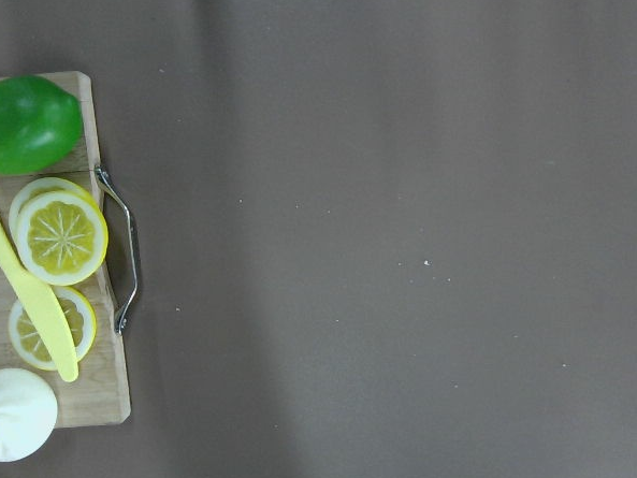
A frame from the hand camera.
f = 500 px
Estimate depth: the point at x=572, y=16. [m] Its depth is about 0.329 meters.
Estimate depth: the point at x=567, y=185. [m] Its depth is about 0.341 meters.
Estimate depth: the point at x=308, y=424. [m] Its depth is about 0.359 meters.
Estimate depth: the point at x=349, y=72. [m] Its depth is about 0.333 meters.
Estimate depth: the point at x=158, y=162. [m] Its depth is about 0.339 meters.
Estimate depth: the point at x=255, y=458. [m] Its depth is about 0.361 meters.
